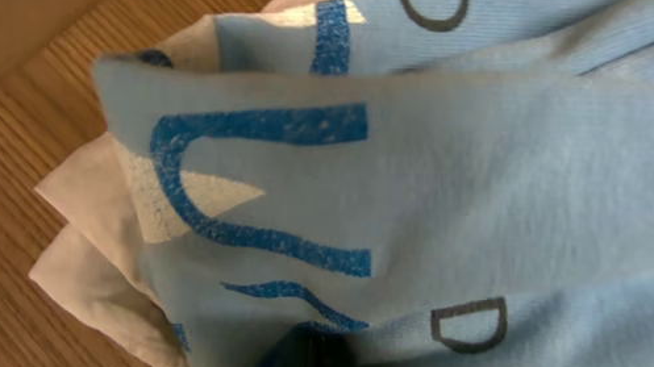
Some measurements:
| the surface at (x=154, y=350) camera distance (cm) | 16.4 |
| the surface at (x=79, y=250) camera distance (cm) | 16.8 |
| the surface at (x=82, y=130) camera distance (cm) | 21.9 |
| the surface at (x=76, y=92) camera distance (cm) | 22.3 |
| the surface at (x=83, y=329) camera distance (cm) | 19.9 |
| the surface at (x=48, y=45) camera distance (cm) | 22.6 |
